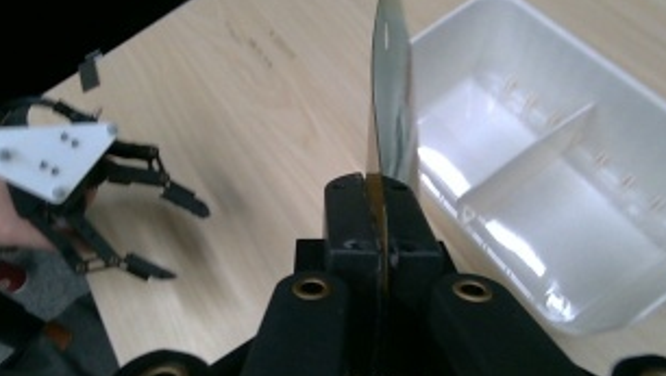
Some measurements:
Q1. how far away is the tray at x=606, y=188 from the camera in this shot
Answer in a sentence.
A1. It's 15 inches away.

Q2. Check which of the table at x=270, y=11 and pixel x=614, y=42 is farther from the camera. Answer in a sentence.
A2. It's the table at x=270, y=11.

